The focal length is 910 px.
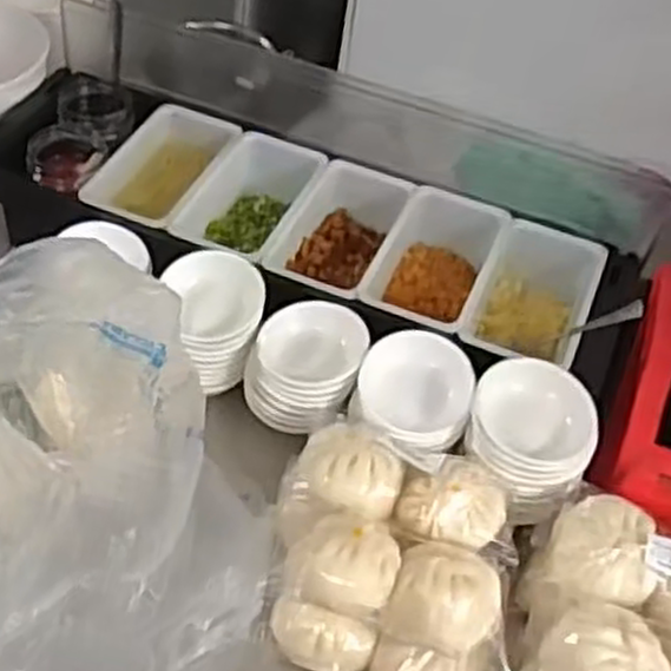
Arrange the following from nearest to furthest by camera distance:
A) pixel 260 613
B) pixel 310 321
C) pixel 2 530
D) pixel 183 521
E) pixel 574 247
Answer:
pixel 2 530 < pixel 183 521 < pixel 260 613 < pixel 310 321 < pixel 574 247

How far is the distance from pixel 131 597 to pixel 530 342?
14.37 inches

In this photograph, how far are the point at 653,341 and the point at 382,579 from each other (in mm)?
261

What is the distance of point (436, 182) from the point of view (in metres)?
0.717

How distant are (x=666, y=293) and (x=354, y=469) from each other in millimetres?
268

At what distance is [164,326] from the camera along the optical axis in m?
0.429

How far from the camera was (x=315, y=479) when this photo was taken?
538mm

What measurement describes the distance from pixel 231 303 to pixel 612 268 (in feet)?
0.902

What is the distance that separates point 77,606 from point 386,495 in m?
0.190

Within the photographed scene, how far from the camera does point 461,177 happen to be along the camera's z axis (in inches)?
28.05

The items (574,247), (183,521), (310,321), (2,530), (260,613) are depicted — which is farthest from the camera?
(574,247)

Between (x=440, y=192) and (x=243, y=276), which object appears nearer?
(x=243, y=276)

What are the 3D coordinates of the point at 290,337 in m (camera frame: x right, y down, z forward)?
(-0.032, 0.003, 0.613)

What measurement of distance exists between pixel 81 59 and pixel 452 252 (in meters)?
0.341

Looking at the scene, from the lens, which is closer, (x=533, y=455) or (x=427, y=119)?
(x=533, y=455)

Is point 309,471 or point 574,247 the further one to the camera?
point 574,247

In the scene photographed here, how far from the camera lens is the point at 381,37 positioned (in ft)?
2.311

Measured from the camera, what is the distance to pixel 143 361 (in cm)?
40.7

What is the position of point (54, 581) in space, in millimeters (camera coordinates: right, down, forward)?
(-127, 112, 396)

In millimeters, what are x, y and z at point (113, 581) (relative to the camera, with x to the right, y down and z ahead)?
(-109, 121, 431)

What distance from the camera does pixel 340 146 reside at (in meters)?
0.748

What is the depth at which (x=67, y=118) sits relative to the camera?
2.384ft

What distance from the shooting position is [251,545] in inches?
20.83
